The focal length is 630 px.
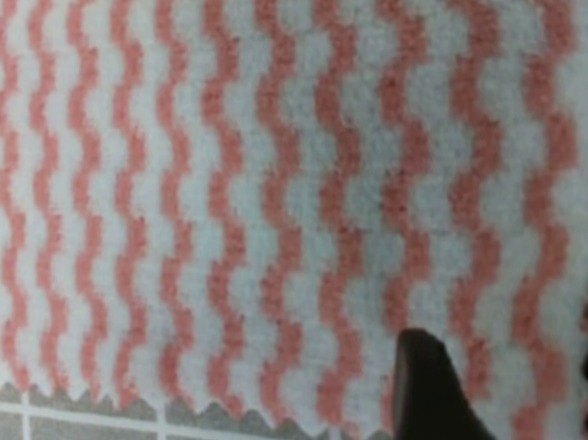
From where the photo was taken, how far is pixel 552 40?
12.6 centimetres

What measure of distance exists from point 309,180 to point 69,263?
0.074m

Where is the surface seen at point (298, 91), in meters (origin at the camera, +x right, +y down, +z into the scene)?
(0.001, -0.030, 0.147)

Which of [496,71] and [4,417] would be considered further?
[4,417]

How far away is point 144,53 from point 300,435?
103mm

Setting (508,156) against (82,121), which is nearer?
(508,156)

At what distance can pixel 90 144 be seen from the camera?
170 millimetres

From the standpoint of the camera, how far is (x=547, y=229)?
12.7 centimetres

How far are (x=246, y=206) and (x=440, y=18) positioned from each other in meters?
0.059

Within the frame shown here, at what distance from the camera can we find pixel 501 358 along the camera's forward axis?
0.131 m

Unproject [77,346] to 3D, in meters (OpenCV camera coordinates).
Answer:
(-0.059, 0.035, 0.172)

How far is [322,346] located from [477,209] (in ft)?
0.150

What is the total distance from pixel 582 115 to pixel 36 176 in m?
0.137

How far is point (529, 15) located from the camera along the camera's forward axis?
0.128m

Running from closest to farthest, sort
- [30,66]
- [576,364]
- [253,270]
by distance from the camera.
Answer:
[576,364]
[253,270]
[30,66]

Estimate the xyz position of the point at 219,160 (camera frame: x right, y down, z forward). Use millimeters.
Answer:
(-18, -15, 155)

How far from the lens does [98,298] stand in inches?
6.64

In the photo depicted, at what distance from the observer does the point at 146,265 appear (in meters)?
0.163

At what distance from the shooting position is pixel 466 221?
13.3 centimetres

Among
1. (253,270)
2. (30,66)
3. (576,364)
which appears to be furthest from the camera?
(30,66)

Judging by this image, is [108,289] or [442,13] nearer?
[442,13]

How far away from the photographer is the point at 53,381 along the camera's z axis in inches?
6.89

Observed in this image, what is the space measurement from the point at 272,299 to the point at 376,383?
31 millimetres
